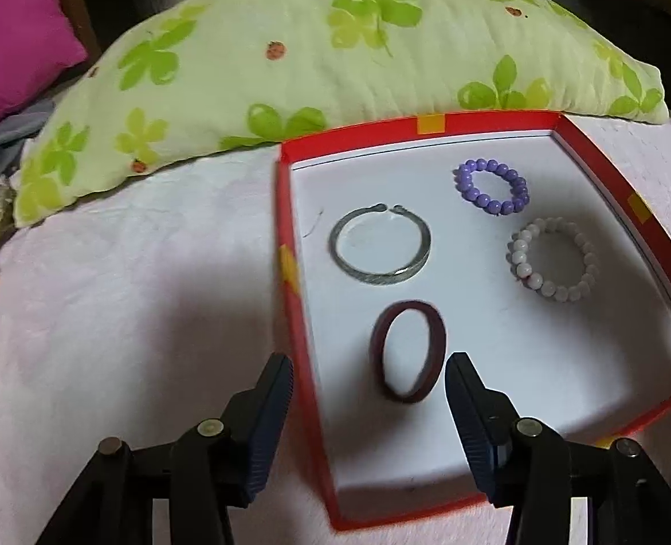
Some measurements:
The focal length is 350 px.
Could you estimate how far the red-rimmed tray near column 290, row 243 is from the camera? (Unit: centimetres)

The red-rimmed tray near column 290, row 243 sits about 21.7 centimetres away.

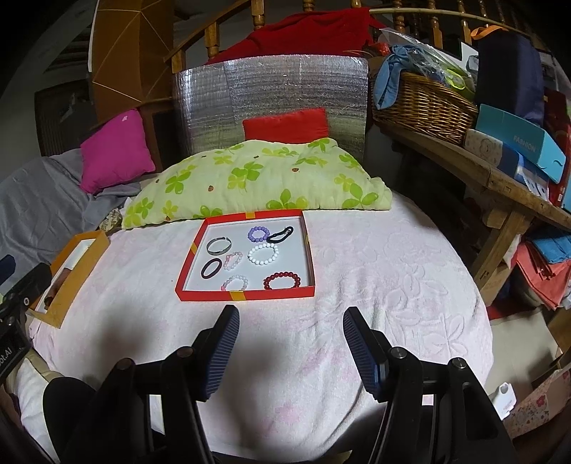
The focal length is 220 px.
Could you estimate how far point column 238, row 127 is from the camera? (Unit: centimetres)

Point column 238, row 127 sits about 99.2 centimetres away.

